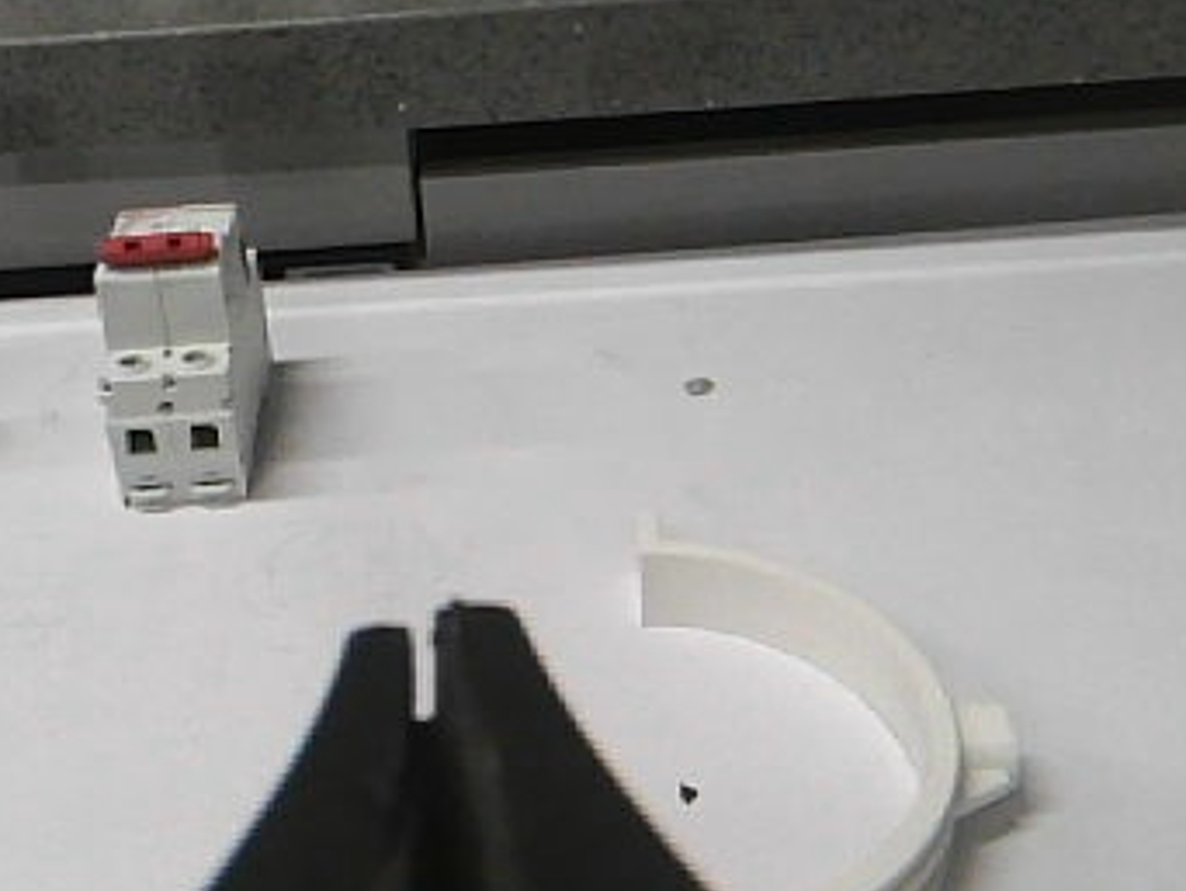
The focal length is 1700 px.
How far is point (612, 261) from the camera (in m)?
0.590
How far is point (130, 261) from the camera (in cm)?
46.3
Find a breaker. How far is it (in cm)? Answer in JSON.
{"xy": [175, 268], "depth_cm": 46.2}
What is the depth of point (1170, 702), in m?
0.375
